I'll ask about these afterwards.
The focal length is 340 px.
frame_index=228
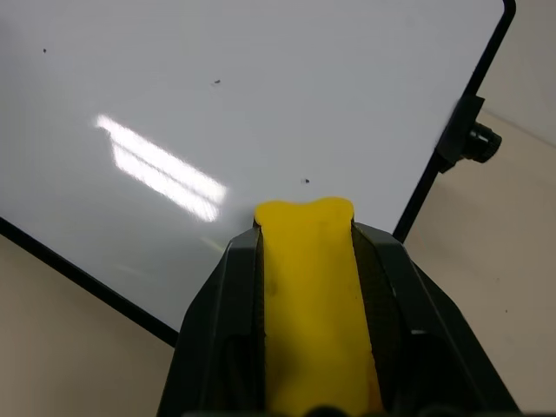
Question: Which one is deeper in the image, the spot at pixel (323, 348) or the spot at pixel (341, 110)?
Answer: spot at pixel (341, 110)

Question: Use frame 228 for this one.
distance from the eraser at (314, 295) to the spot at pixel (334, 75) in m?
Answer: 0.09

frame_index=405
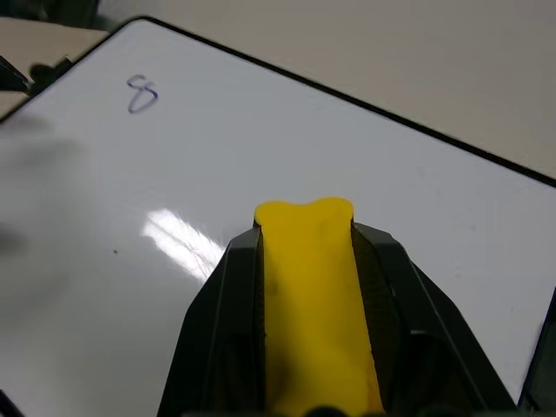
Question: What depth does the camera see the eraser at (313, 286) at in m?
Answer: 0.09

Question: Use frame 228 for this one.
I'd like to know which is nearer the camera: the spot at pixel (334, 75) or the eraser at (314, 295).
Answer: eraser at (314, 295)

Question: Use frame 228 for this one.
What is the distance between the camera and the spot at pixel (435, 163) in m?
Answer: 0.14

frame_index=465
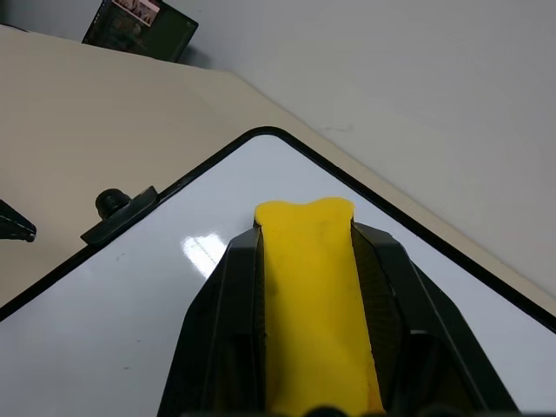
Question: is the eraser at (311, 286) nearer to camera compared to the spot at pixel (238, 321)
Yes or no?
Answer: no

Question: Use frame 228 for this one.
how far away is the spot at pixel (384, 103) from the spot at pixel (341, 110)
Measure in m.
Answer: 0.02

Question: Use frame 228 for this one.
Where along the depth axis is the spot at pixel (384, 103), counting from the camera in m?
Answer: 0.14

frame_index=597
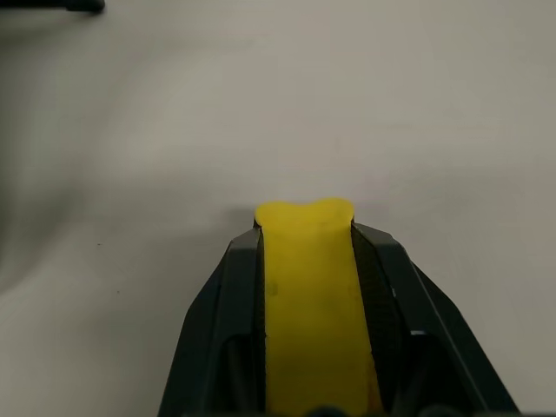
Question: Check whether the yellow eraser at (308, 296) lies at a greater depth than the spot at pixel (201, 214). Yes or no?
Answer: no

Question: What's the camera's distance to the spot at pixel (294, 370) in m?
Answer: 0.08

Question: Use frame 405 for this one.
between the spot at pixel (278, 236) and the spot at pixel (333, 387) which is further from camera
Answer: spot at pixel (278, 236)

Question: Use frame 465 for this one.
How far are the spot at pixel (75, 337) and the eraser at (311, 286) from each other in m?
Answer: 0.08

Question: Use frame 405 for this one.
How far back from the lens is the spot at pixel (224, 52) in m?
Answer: 0.22

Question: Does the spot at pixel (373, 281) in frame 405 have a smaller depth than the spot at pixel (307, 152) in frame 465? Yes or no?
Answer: yes

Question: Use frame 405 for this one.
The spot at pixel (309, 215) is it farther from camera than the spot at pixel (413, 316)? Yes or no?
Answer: yes

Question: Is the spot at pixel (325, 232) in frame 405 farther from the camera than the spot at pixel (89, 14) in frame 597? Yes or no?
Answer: no

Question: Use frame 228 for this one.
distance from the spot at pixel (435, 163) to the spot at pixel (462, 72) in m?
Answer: 0.04

